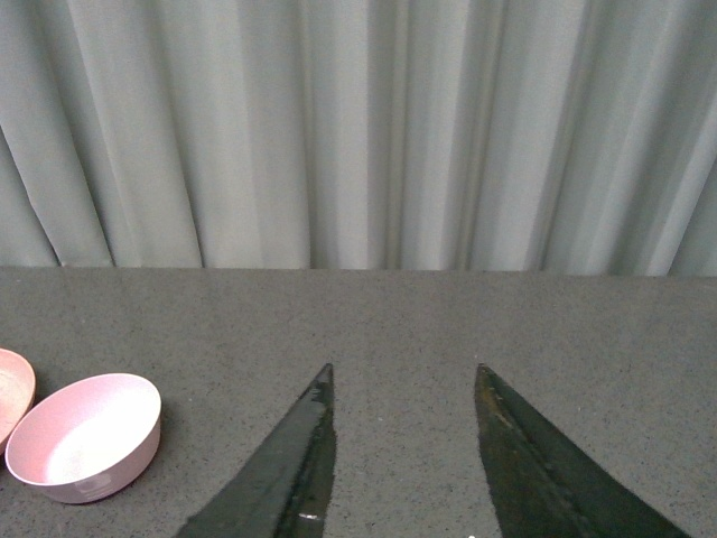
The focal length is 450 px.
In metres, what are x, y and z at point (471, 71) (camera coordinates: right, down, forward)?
(0.147, -0.267, 0.583)

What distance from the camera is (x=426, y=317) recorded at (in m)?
0.605

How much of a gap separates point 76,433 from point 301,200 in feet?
1.334

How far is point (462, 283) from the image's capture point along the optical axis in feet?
2.250

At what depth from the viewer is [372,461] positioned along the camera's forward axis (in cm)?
41.2

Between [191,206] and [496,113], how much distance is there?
47.8cm

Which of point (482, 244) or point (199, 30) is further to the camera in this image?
point (482, 244)

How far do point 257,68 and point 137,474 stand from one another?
473mm

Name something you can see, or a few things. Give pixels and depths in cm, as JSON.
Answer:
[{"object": "bowl", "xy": [83, 438], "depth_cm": 42.3}]

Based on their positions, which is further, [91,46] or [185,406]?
[91,46]

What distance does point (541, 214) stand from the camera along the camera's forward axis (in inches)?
27.11

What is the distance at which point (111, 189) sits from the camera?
0.655 metres

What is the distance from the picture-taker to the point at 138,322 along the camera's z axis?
0.594 meters

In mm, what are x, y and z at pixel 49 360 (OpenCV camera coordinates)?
(-372, 103, 531)

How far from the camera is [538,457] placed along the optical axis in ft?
0.233

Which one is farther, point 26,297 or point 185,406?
point 26,297

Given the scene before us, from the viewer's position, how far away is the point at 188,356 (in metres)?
0.535

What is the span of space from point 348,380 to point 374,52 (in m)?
0.408
